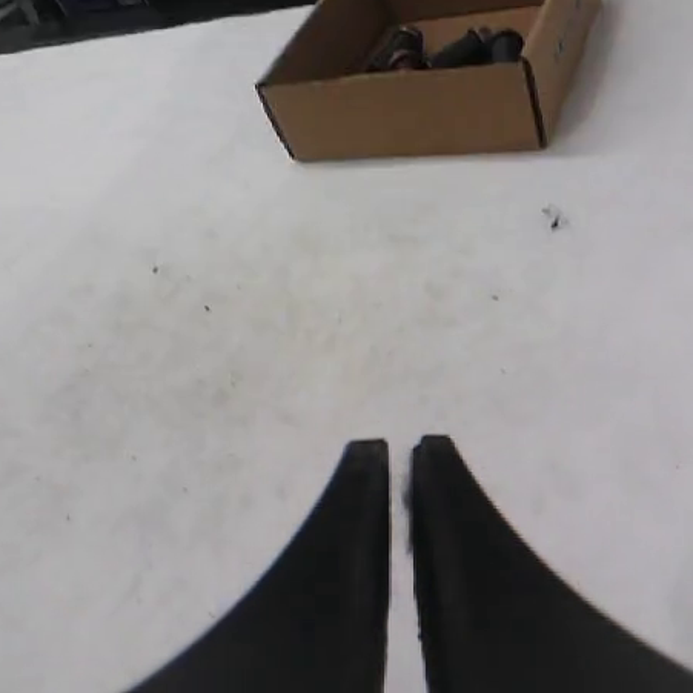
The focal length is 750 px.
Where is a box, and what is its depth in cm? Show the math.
Pixel: (332, 109)
Endpoints: (278, 58), (580, 58)
Size in pixels = 580 − 278 = 302 px
Actual size ≈ 16.5 cm
Distance = focal length × actual size ÷ size in pixels = 750 × 16.5 ÷ 302 = 41.0 cm
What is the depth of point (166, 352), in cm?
35.2
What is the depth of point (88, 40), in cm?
69.0
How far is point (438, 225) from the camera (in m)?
0.360
